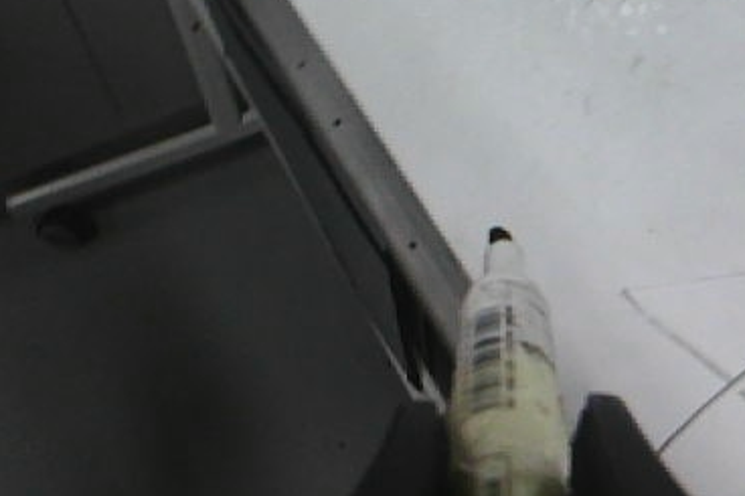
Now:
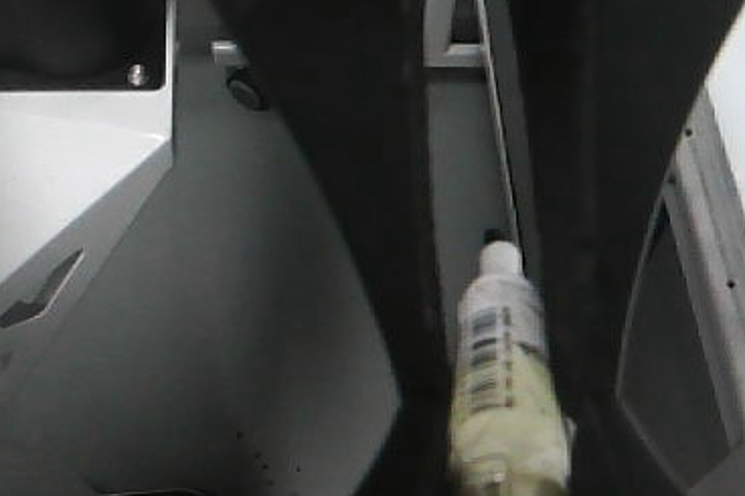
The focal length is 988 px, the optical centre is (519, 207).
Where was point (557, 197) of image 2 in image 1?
moved
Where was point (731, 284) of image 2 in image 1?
[413, 244]
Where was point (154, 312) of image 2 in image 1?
[46, 484]
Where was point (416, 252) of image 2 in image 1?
moved
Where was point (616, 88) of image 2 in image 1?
moved
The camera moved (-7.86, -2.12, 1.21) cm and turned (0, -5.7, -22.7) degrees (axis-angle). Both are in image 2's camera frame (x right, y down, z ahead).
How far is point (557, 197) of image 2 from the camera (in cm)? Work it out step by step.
Match in image 1: it moved, so can't triangulate
Depth by eye ~ 12.8 cm
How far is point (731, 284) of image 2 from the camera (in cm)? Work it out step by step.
Match in image 1: (413, 244)
Lens distortion: small
With the camera's turn undone = (413, 244) rotated by (0, 5.7, 22.7) degrees = (503, 219)
Disparity in x = 503 - 731 = -228 px
Pixels from centre = 503 - 519 = -16 px
Depth = (focal length * move right - pixels from centre * move ahead) / disparity = (988 * (-7.86) - (-16) * 1.21) / (-228) = (-7765.68 - (-19.36)) / (-228) = -7746.32 / (-228) = 34.0 cm
